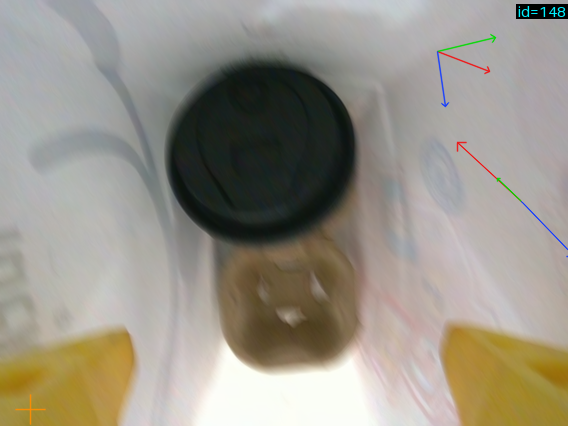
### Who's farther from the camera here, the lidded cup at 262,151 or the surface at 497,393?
lidded cup at 262,151

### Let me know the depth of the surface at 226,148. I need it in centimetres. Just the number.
15.0

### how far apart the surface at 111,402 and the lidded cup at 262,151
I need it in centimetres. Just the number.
10.4

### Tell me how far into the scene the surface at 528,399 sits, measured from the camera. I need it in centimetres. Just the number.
6.3

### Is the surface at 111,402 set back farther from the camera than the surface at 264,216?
No.

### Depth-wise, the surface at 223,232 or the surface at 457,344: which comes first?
surface at 457,344

